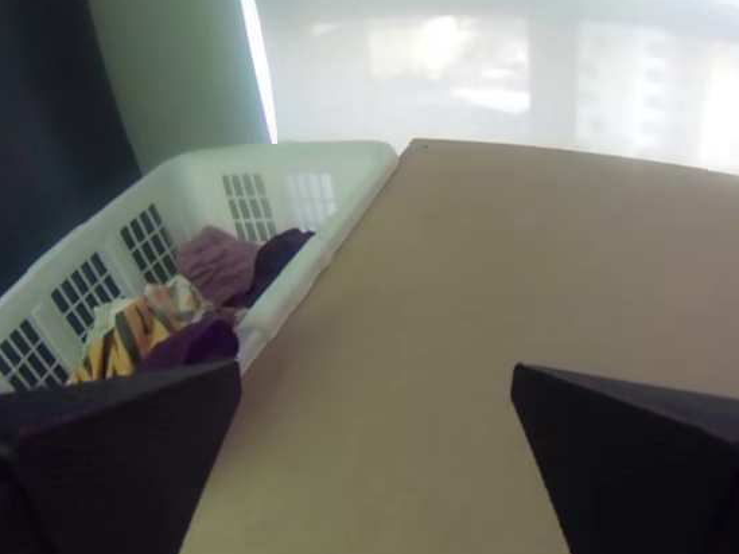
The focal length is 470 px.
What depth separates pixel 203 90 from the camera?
3.159 feet

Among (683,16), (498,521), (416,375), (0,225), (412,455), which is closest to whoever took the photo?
(498,521)

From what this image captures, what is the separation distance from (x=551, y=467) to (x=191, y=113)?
113.9 cm

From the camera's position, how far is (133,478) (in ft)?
0.205

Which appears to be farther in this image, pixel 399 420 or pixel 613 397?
pixel 399 420

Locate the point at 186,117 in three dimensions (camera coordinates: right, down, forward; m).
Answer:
(-0.456, -0.392, 1.042)

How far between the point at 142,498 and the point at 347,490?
18.6 cm

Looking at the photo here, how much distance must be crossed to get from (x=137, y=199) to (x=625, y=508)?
71.5 centimetres

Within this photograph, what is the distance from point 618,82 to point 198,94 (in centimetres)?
88.4

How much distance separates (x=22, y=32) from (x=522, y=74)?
3.758 feet

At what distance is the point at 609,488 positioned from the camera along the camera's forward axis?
0.219ft

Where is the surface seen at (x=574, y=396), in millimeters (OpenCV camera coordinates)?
(39, 23, 80)

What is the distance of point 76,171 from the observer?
1048 mm

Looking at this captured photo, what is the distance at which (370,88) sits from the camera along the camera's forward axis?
781 mm

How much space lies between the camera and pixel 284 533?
0.702 ft

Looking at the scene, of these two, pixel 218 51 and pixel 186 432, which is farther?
pixel 218 51

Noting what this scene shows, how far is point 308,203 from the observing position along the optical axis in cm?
64.9

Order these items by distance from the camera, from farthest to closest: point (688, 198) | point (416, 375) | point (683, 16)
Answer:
1. point (683, 16)
2. point (688, 198)
3. point (416, 375)

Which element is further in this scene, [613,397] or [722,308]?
[722,308]

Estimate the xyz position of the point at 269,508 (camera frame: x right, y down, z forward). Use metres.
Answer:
(-0.054, 0.127, 0.226)

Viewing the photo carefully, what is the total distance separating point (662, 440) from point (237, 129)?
1060 millimetres

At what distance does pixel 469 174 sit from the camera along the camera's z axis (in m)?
0.492

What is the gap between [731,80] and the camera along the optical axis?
50.8cm
